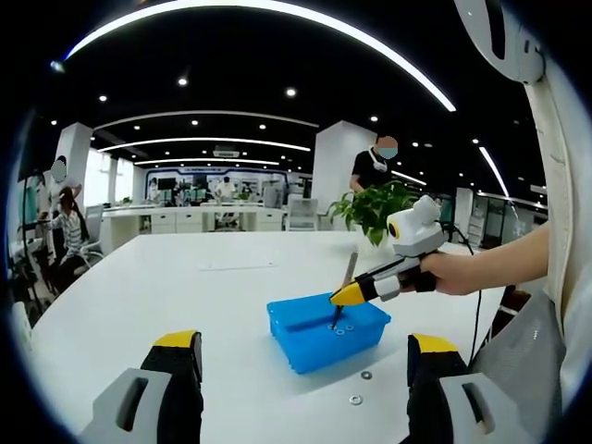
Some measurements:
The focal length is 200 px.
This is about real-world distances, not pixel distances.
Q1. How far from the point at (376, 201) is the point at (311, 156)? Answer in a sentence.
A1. distance from the point at (311, 156) to the point at (376, 201) is roughly 497.7 centimetres

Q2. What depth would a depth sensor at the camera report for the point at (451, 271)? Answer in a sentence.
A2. Along the camera's viewing axis, the point at (451, 271) is 20.7 centimetres out.

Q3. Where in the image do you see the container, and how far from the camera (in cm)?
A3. (315, 338), 29.1 centimetres

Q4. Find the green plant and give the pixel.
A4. (375, 209)

